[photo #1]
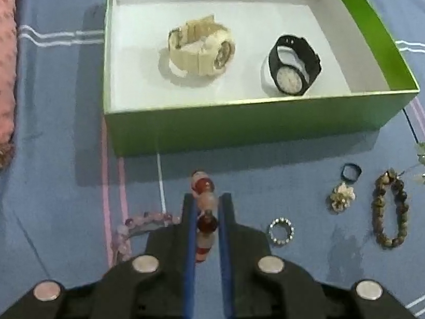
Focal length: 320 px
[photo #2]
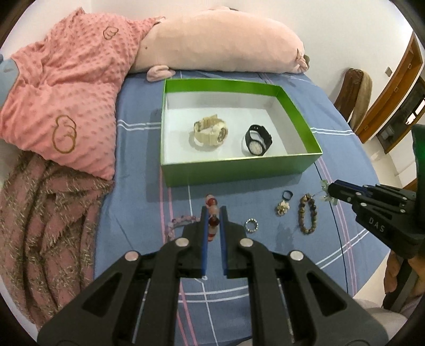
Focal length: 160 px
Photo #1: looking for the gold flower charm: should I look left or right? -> Right
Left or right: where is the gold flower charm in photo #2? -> Right
